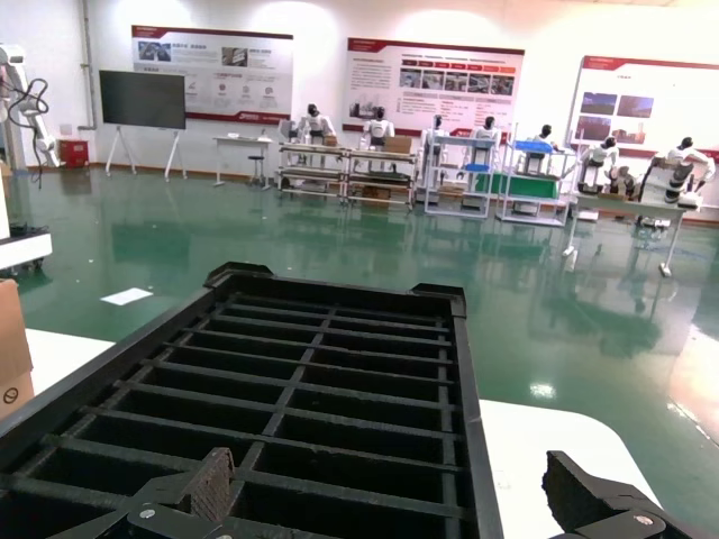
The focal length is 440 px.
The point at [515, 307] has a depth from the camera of 316.8 centimetres.
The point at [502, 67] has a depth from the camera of 600.9 centimetres.
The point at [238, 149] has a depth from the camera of 660.7 centimetres.
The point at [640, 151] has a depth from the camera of 606.4 centimetres.
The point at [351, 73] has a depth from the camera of 624.7 centimetres.
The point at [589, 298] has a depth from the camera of 349.3 centimetres.
